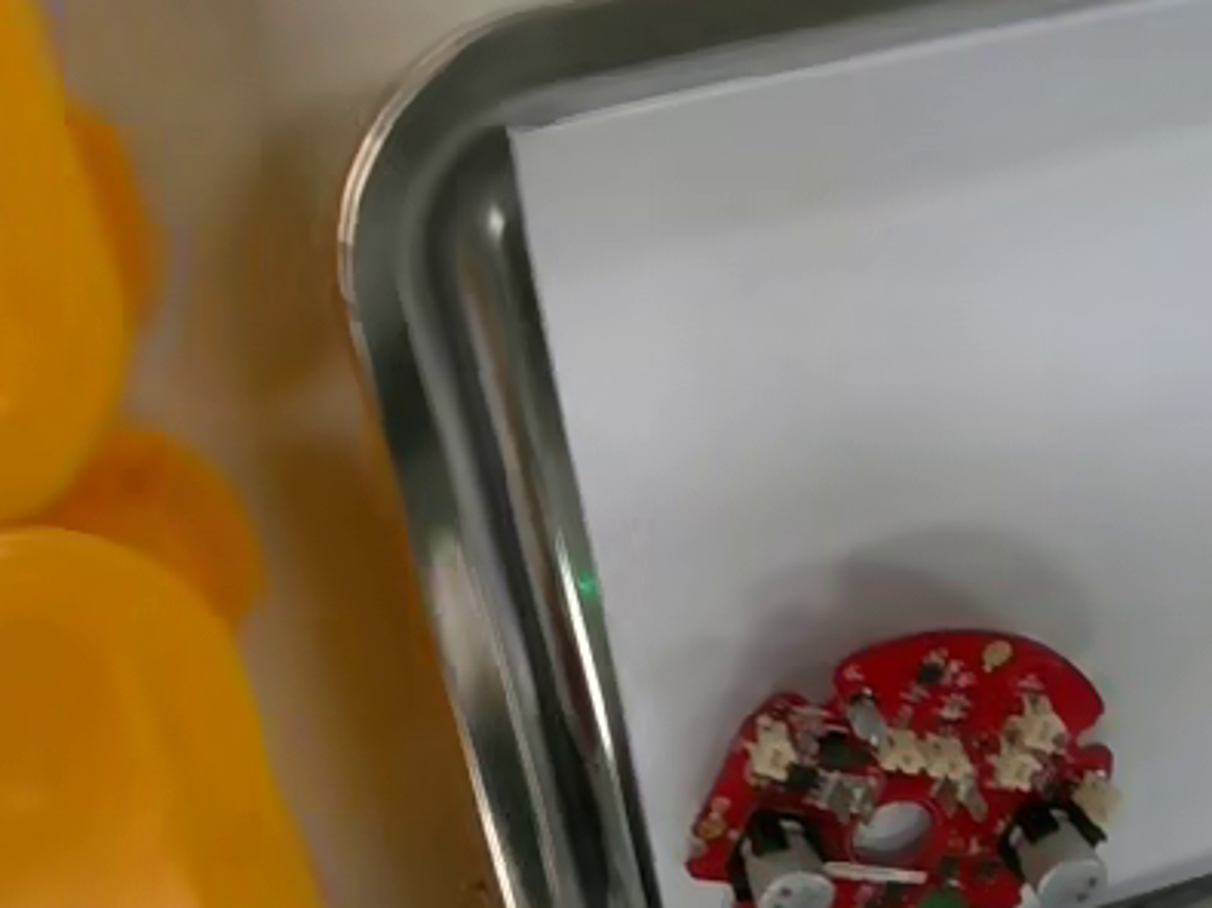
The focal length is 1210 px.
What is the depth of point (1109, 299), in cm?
24.2
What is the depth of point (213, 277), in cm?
21.3
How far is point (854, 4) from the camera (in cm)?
19.0
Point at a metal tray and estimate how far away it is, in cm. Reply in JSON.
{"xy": [434, 253], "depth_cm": 19.7}
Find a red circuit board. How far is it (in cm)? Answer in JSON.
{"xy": [909, 771], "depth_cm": 24.4}
